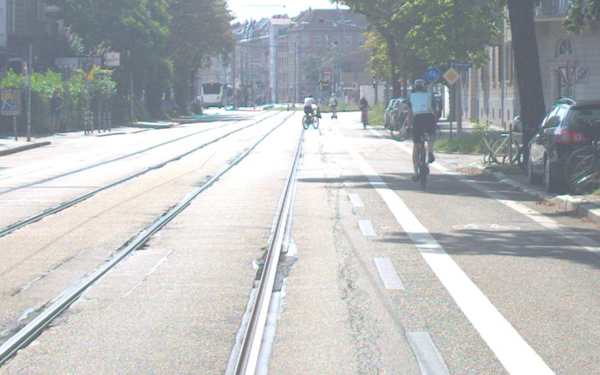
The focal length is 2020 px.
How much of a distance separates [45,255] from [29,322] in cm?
570

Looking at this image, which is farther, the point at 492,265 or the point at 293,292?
the point at 492,265

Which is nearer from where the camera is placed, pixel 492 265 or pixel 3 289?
pixel 3 289

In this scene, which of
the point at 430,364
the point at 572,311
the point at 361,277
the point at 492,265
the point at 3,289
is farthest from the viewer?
the point at 492,265

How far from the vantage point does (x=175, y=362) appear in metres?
11.6

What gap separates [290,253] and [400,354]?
8222mm

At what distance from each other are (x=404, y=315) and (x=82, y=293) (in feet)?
9.68

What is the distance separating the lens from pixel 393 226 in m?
23.9

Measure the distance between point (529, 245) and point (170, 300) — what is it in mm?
6908

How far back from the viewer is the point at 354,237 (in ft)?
71.5

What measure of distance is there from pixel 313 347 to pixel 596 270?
6053mm

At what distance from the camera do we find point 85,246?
2040cm

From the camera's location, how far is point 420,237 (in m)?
21.8

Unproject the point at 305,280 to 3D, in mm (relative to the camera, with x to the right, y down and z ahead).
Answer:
(40, 764, 16843)

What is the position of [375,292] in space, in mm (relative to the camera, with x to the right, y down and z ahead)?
(599, 815, 15941)

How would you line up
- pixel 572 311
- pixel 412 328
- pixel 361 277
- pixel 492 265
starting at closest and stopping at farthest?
pixel 412 328 → pixel 572 311 → pixel 361 277 → pixel 492 265

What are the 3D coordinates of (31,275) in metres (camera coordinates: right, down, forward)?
(-2.28, 0.74, 17.24)

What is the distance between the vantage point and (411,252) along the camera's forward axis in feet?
65.5

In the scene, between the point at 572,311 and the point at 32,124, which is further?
the point at 32,124

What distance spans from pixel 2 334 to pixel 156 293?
2.90m

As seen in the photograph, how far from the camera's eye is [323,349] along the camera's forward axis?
39.9 feet

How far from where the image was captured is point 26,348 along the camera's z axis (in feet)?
40.1

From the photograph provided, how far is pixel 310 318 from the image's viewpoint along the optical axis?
1399 centimetres
